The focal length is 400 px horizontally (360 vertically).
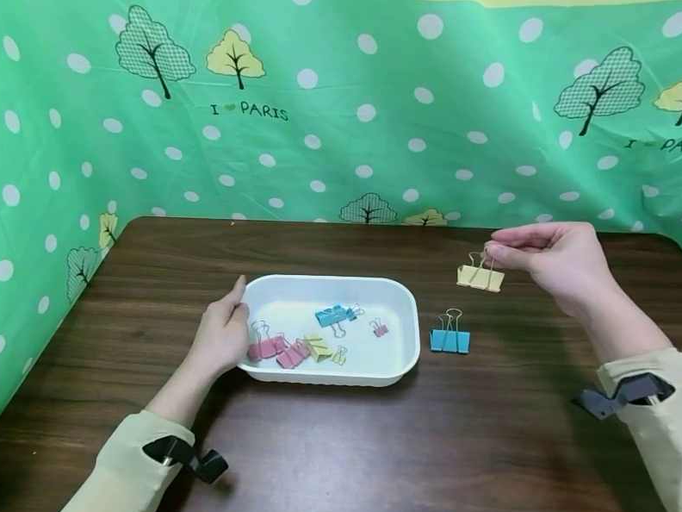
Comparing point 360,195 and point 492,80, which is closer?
point 492,80

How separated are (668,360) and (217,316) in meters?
0.45

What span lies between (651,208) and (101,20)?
846mm

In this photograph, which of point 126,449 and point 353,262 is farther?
point 353,262

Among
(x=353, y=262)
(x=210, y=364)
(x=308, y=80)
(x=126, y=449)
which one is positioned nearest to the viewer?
(x=126, y=449)

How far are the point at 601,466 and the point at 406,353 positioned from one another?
0.25 metres

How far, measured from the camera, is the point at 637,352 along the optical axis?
14.30 inches

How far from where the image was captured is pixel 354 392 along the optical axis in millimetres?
529

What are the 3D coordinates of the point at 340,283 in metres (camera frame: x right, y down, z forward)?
(0.000, 0.047, 0.605)

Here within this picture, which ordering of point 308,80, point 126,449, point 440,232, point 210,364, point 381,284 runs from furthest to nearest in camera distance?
point 440,232 → point 381,284 → point 308,80 → point 210,364 → point 126,449

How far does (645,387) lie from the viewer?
338 mm

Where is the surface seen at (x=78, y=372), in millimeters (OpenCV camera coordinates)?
(-361, 178, 546)

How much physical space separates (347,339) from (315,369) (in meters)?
0.07

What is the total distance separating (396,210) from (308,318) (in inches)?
10.48

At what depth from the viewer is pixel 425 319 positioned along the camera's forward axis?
23.46 inches

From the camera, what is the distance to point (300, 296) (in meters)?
0.60

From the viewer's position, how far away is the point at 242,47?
19.64 inches

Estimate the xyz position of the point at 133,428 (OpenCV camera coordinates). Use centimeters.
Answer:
(-20.5, 19.0, 39.4)

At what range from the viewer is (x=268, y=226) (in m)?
0.76

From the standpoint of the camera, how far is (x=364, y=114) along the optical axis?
563 mm

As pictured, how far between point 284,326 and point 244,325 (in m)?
0.10

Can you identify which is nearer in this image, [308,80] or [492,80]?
[492,80]

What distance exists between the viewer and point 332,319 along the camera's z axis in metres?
0.60
